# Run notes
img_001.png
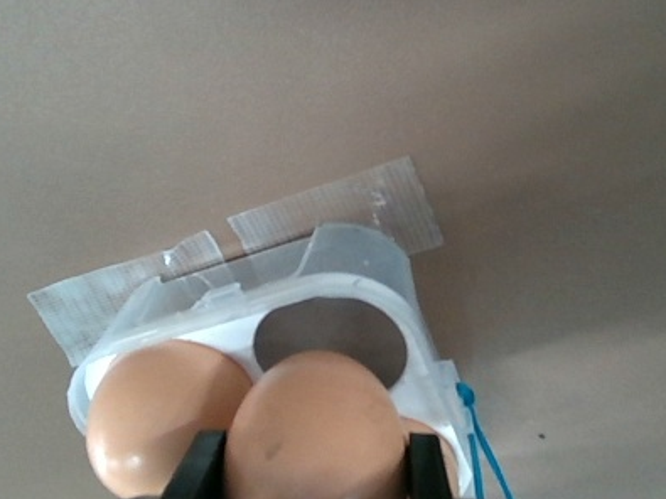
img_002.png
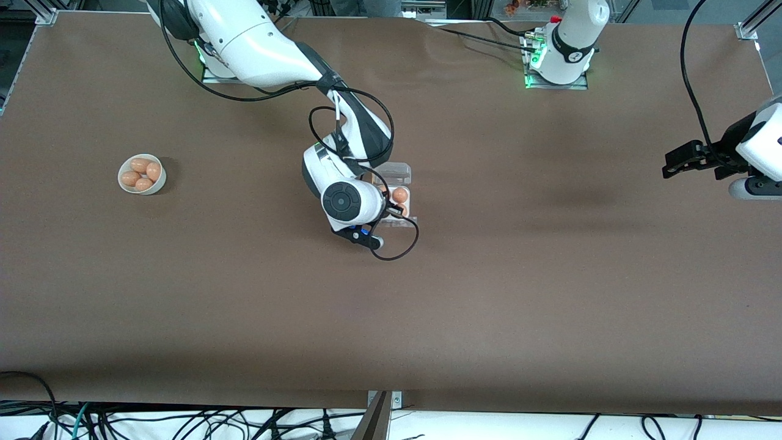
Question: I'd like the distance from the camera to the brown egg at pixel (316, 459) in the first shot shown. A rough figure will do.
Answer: 13 cm

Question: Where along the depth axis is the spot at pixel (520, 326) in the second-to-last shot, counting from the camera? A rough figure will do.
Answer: 21 cm

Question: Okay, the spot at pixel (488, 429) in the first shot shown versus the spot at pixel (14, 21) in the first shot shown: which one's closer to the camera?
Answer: The spot at pixel (14, 21) in the first shot shown

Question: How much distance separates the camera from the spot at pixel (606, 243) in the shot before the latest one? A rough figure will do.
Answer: 19 cm

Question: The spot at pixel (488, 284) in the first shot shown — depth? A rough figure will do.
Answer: 20 cm

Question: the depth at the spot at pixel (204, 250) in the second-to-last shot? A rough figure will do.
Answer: 20 cm

